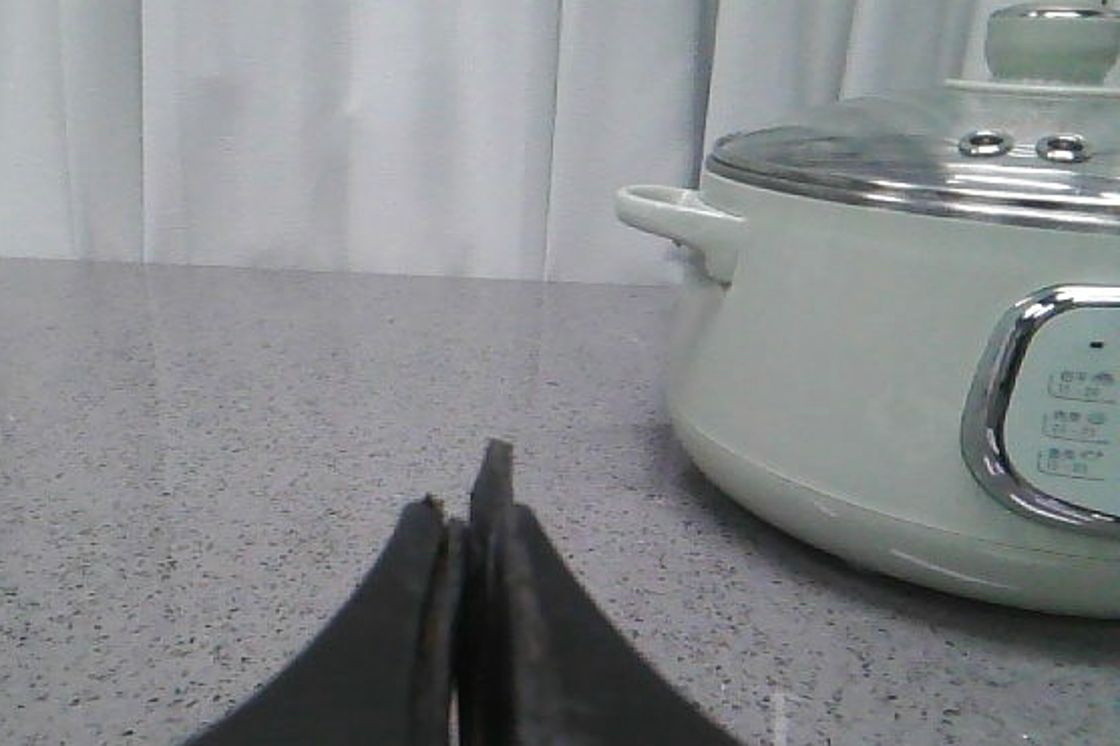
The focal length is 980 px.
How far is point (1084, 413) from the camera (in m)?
0.278
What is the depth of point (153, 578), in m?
0.328
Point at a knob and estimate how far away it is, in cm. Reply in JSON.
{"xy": [1054, 39], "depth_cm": 35.3}
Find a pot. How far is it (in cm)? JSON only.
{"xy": [899, 375], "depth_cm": 30.6}
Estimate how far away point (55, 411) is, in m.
0.471
